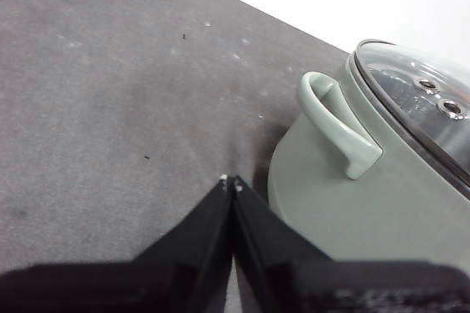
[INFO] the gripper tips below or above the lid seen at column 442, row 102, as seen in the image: below
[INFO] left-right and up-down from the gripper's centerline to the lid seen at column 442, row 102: right by 11.9 cm, then up by 0.1 cm
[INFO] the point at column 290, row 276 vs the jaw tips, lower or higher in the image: lower
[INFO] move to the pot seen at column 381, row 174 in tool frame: right by 8.1 cm, then down by 3.3 cm, then forward by 6.7 cm
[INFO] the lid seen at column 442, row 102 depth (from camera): 21.7 cm
